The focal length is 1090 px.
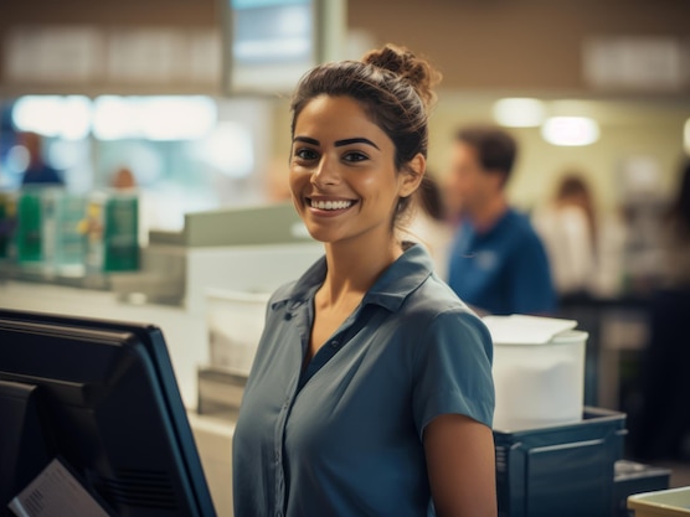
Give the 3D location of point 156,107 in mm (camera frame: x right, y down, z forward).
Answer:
(-1450, -1168, 8429)

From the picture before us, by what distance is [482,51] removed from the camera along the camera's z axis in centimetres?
721

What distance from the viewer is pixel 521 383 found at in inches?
77.5

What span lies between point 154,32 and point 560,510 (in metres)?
6.08

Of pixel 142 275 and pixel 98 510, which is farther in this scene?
pixel 142 275

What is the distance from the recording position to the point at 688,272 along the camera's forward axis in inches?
233

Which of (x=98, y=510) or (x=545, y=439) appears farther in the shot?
(x=545, y=439)

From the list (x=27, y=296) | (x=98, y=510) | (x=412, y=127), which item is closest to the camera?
(x=98, y=510)

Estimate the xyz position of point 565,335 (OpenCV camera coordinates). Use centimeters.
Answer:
(41, 14, 203)

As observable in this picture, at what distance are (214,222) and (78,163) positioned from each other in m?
6.03

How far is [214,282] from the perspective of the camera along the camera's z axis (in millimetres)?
2879

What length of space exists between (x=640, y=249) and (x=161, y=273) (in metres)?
5.01

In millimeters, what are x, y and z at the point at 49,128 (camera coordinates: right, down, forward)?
(-2253, -992, 8323)

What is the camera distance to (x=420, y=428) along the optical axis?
1600 mm

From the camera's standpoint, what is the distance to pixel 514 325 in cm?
212

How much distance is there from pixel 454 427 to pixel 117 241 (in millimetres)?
1757

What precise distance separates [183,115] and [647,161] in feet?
11.7

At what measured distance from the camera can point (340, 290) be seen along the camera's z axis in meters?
1.84

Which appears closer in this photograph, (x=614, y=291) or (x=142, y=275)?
(x=142, y=275)

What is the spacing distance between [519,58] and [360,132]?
571cm

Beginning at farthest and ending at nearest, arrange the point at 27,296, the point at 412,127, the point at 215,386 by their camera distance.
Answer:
1. the point at 27,296
2. the point at 215,386
3. the point at 412,127

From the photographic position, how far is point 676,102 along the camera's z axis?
7.60 m

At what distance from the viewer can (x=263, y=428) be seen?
1.75 meters
